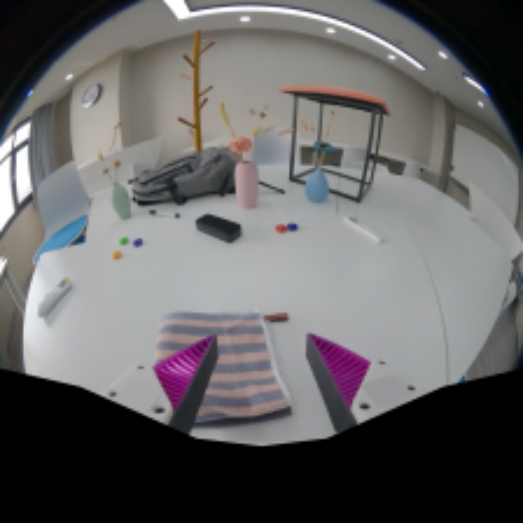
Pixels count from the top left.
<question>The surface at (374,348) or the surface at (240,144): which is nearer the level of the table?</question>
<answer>The one that's lower is the surface at (374,348).</answer>
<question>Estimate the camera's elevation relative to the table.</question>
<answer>The lens's height over the table is 29.4 cm.</answer>
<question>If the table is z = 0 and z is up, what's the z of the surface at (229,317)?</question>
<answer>Relative to the table, the height of the surface at (229,317) is 1.8 cm.</answer>
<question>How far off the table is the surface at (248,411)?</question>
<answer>Measured up from the table, the surface at (248,411) is at 2.8 cm.</answer>
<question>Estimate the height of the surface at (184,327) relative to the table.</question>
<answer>The surface at (184,327) is 2.7 cm above the table.</answer>
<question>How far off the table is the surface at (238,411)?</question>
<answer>Measured up from the table, the surface at (238,411) is at 2.8 cm.</answer>
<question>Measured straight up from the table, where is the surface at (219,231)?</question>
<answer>The surface at (219,231) is 2.5 cm above the table.</answer>
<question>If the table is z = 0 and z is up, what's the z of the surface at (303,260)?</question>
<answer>Measured up from the table, the surface at (303,260) is at 0.0 cm.</answer>
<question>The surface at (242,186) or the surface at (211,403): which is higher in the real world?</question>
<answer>Of the surface at (242,186) and the surface at (211,403), the surface at (242,186) is higher.</answer>
